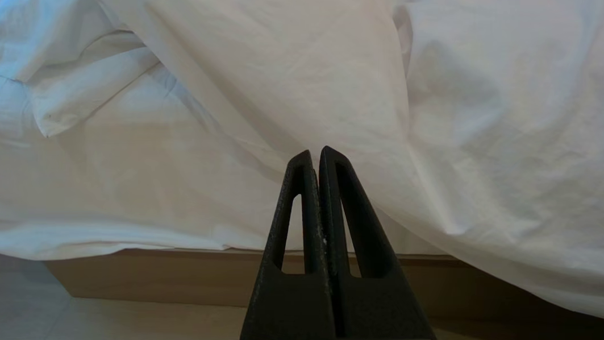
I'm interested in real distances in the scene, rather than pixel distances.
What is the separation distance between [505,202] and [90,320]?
0.897 m

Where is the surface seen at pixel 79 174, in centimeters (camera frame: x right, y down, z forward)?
(-33.2, 0.6, 53.0)

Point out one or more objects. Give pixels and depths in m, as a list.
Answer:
- bed (158, 273): 0.727 m

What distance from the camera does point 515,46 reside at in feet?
1.187

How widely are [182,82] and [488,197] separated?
33.0 cm

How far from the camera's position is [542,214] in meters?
0.349

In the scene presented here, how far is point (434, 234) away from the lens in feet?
1.158

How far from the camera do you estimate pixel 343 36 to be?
1.151 feet

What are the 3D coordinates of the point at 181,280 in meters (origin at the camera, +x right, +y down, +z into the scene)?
(-0.247, 0.227, 0.737)

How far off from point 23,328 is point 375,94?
0.984 meters

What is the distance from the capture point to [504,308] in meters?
0.684

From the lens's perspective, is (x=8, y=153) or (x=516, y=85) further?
(x=8, y=153)

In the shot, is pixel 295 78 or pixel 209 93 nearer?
pixel 295 78

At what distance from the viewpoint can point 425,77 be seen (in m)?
0.372

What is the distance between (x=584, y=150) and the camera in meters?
0.345

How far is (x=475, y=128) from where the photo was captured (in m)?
0.347

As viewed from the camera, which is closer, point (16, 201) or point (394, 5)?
point (394, 5)

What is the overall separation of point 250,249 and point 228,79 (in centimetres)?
27.9
